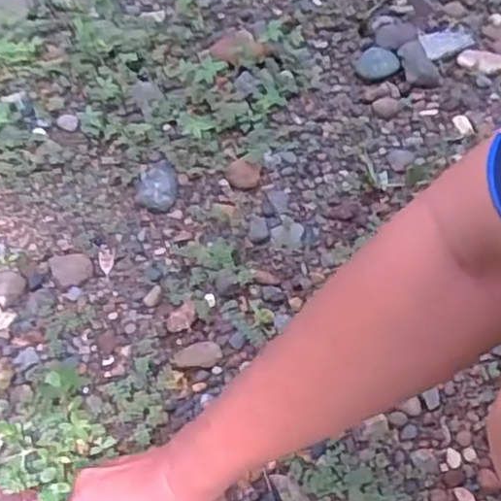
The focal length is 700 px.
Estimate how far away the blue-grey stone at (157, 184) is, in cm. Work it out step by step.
Edges: (161, 161), (161, 213)
Real size ~ 5.7 cm
Apparent size = 213 - 161 = 52 px
Distance = focal length * real size / apparent size = 700 * 5.7 / 52 = 76.7 cm
